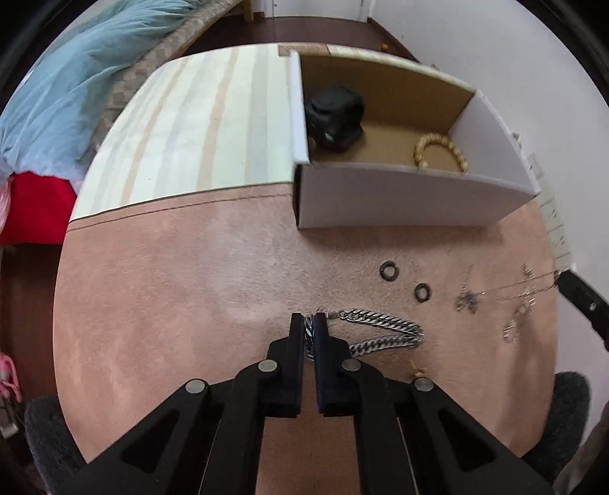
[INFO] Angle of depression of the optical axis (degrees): 71
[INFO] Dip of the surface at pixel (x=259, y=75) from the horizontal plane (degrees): 0
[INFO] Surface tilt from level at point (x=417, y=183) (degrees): 88
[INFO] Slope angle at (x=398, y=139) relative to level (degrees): 1
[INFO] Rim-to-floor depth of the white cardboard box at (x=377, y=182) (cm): 7
